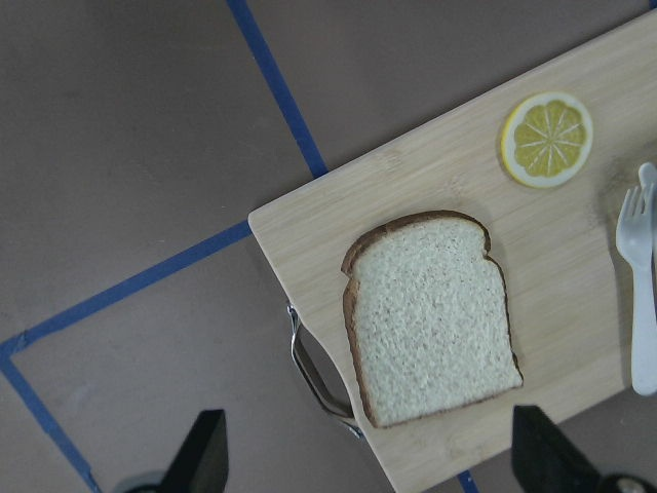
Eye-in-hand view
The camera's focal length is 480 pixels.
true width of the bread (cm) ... 10.4
